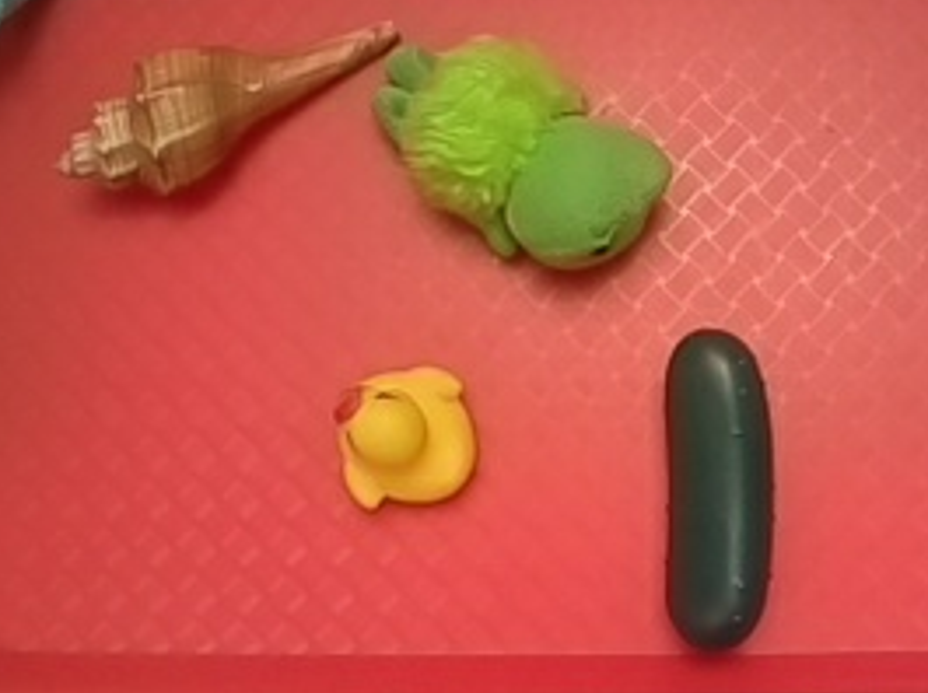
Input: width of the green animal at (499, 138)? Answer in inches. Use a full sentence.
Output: The real-world width of the green animal at (499, 138) is close to 1.5 in.
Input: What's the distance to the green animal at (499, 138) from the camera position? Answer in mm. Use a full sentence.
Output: The camera is separated from the green animal at (499, 138) by 259 mm.
